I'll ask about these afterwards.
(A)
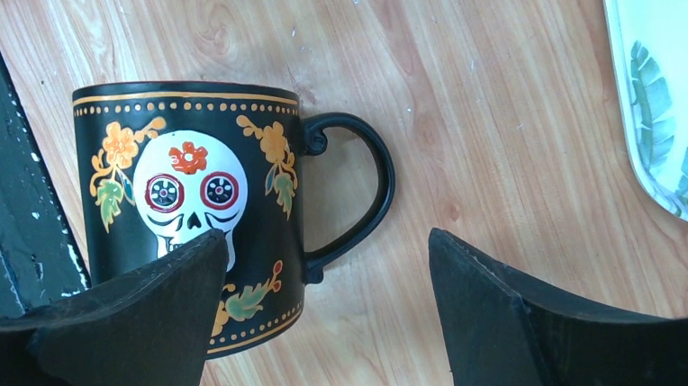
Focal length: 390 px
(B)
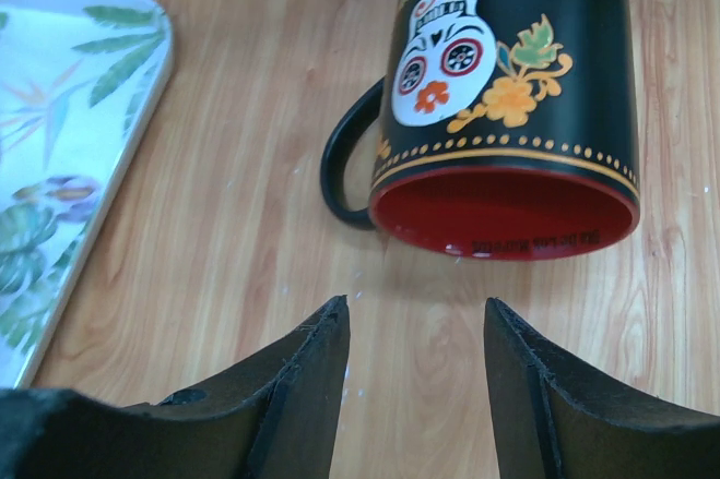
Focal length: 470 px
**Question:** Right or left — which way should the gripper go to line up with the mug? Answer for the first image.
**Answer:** Left.

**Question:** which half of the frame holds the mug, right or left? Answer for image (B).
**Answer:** Right.

